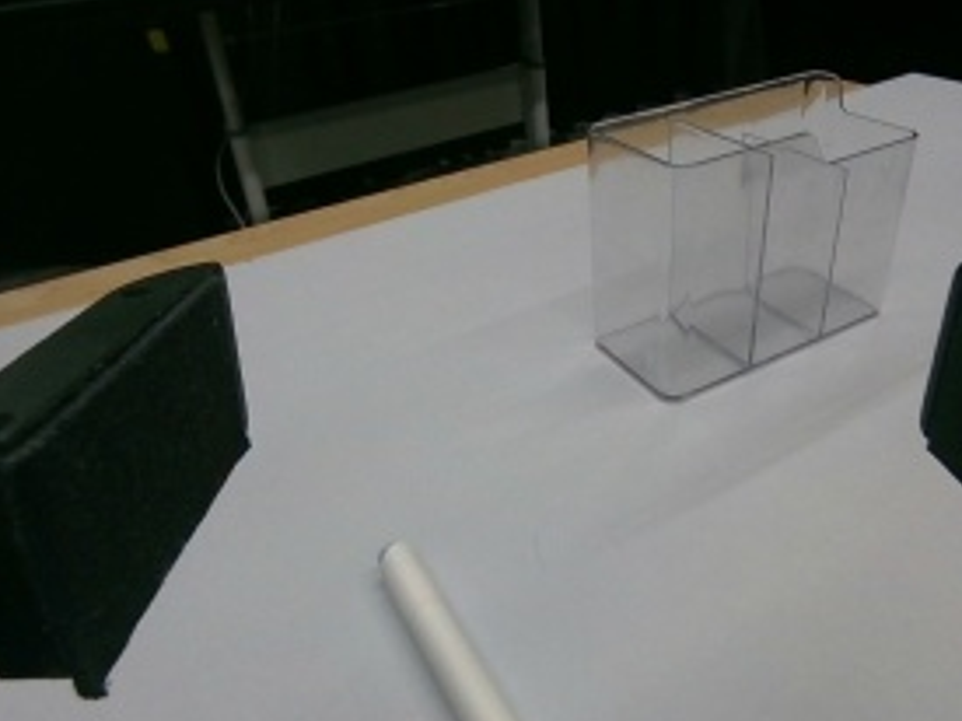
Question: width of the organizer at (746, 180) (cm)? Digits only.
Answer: 13.3

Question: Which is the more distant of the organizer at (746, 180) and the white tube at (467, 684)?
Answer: organizer

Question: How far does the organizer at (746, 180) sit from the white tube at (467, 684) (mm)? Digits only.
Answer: 192

